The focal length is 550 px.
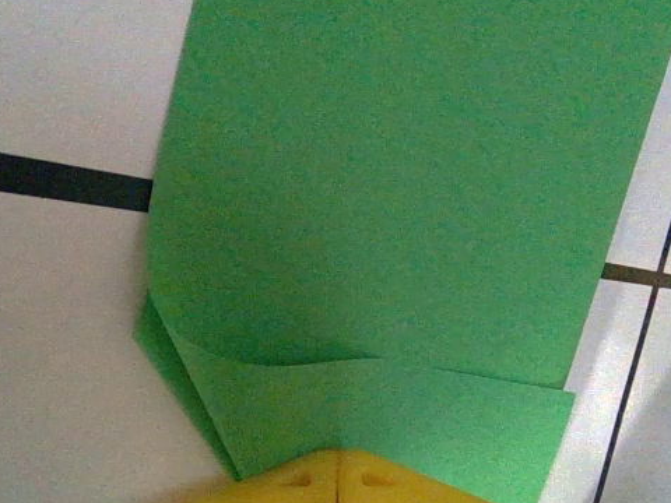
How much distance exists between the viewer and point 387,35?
81mm

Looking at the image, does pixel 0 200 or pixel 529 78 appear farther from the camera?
pixel 529 78

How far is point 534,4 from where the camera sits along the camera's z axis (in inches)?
3.91

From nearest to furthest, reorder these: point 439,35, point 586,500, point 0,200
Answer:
point 0,200
point 439,35
point 586,500

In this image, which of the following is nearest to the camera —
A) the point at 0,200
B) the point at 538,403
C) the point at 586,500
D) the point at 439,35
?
the point at 0,200

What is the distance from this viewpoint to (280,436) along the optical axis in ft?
0.270

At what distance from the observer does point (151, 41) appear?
63 millimetres

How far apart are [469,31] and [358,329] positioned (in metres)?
0.051

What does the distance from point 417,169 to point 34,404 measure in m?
0.063

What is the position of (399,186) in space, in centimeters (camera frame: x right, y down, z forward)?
(1.0, -1.0, 8.8)

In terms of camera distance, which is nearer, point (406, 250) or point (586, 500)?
point (406, 250)

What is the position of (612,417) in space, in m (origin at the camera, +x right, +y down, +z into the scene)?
(0.077, 0.046, 0.152)

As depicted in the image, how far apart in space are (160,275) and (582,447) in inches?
4.94

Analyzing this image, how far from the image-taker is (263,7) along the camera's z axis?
0.231 ft

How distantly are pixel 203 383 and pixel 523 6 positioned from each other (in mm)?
82

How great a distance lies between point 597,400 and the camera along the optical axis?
14.4 centimetres

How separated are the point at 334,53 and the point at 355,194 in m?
0.020

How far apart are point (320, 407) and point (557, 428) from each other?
7.1 cm

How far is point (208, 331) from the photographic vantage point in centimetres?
7.3

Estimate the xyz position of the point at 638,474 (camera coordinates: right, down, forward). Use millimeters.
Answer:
(95, 70, 170)

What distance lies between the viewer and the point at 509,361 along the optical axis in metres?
0.115

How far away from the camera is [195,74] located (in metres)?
0.067
